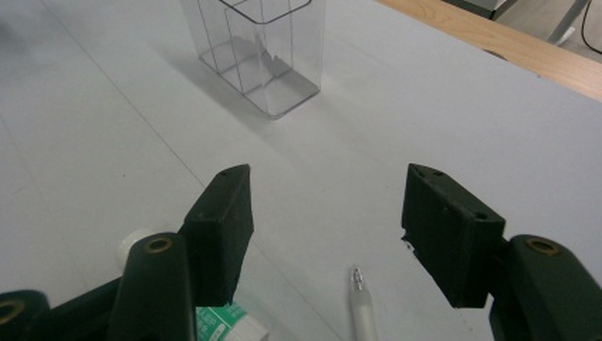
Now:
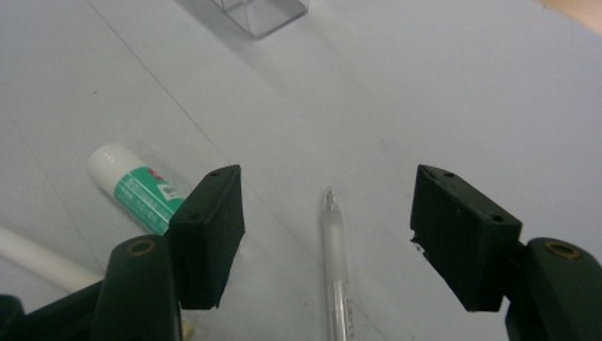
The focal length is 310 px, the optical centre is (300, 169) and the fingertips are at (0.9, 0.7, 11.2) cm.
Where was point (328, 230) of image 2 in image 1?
[358, 311]
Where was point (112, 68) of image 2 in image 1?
[140, 152]
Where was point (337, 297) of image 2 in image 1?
out of view
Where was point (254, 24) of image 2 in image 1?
[272, 105]
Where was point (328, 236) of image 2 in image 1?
[357, 317]
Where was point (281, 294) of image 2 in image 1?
out of view
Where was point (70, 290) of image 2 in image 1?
out of view
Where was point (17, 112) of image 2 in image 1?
[50, 198]
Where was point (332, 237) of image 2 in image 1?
[363, 317]
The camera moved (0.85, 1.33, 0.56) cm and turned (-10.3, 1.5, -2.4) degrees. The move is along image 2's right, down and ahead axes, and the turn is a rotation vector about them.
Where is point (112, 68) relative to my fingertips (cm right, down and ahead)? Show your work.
Same point in image 1: (140, 152)
Lens distortion: small
Corrected for the turn = (140, 152) rotated by (10.3, -1.5, 2.4) degrees = (127, 87)
Shift in y = 87 - 68 = 19 px
Pixels from centre = 87 - 169 = -82 px
Depth = (focal length * move down - pixels from centre * move ahead) / shift = (310 * 1.33 - (-82) * 0.56) / 19 = (412.3 - (-45.92)) / 19 = 458.22 / 19 = 24.1 cm
Right of the camera: about -14.8 cm
Down from the camera: about -7.9 cm
From the fingertips = (right, down, depth) - fingertips = (-14.8, -7.9, 24.1) - (0.9, 0.7, 11.2) = (-15.7, -8.6, 12.9) cm
Between the fingers? no
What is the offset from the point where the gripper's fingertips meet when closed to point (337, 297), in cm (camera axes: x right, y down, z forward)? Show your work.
Same point in image 1: out of view, so can't triangulate
Depth: about 15.9 cm
Right of the camera = (x - centre x) * depth / focal length = (337 - 300) * 15.9 / 310 = 1.9 cm
Down from the camera = (y - centre y) * depth / focal length = (297 - 169) * 15.9 / 310 = 6.6 cm
From the fingertips = (right, down, depth) - fingertips = (1.9, 6.6, 15.9) - (0.9, 0.7, 11.2) = (1.0, 5.9, 4.7) cm
Between the fingers? no
